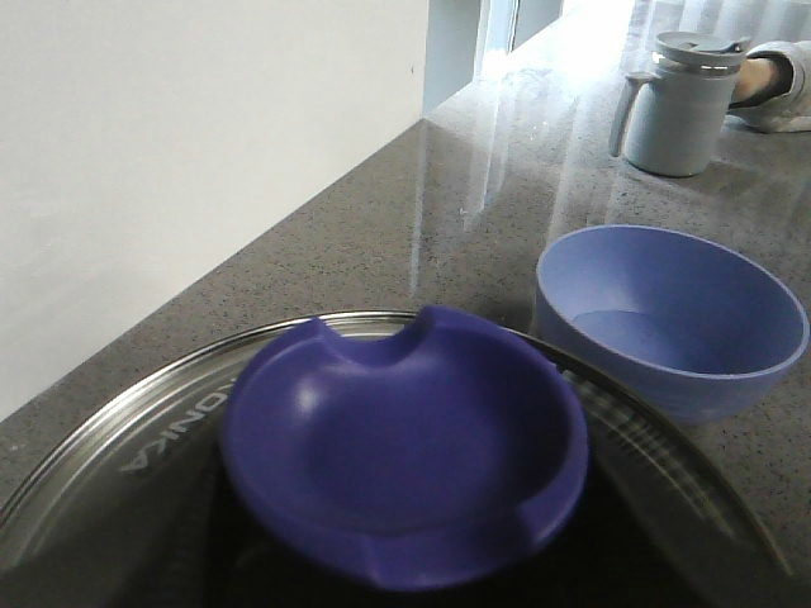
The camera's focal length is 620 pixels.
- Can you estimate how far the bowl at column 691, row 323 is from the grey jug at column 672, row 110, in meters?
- 0.273 m
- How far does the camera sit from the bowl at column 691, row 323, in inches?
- 17.0 in
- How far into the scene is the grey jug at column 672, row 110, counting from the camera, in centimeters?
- 61.2 cm
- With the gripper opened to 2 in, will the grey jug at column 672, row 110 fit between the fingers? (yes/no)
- no
